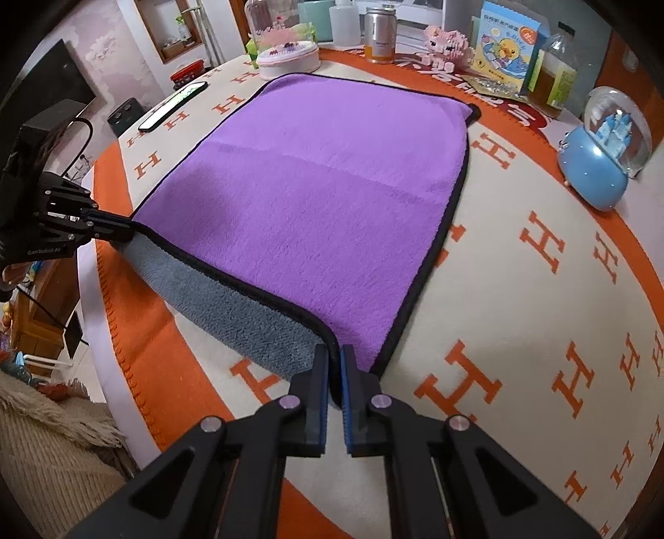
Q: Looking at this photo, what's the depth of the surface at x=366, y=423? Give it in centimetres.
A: 7.0 centimeters
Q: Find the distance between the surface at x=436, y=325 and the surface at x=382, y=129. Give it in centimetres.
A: 19.3 centimeters
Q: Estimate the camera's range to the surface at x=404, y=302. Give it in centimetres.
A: 15.5 centimeters
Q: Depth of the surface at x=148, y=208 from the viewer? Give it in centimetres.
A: 21.8 centimeters
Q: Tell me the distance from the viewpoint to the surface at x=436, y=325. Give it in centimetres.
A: 15.1 centimeters
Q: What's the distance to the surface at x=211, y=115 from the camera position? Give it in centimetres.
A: 28.6 centimeters
